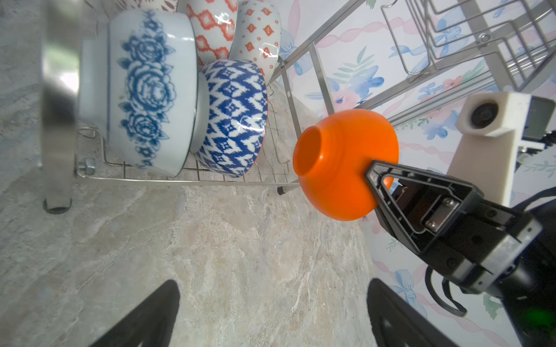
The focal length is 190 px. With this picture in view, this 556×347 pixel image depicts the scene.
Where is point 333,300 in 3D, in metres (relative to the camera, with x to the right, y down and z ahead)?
(0.133, 0.255, 0.431)

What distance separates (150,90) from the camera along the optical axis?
110 mm

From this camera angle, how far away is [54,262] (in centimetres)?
15.5

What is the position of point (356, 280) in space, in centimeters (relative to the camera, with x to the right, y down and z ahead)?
(22.9, 26.7, 54.0)

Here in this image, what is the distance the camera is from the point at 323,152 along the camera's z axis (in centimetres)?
17.4

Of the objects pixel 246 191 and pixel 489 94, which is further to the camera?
pixel 246 191

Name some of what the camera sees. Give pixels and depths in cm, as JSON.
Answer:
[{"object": "orange-red lattice bowl", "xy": [210, 26], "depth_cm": 19.4}, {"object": "blue rose bowl", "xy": [144, 90], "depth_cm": 11.0}, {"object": "blue-white zigzag bowl", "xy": [232, 117], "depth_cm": 16.2}, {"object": "orange-diamond bowl", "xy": [258, 32], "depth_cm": 23.4}]

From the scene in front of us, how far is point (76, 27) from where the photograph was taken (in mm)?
82

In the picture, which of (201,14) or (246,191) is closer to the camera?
(201,14)

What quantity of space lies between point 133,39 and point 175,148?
0.06 m

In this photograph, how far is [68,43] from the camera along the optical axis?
0.263 feet

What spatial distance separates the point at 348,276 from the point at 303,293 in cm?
21.2

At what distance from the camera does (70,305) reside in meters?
0.15

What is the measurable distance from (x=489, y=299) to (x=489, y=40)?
680 millimetres

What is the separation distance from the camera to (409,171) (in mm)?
157

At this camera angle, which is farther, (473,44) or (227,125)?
(473,44)

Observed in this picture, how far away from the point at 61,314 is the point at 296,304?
30.0cm

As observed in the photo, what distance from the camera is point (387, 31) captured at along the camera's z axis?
0.47 meters
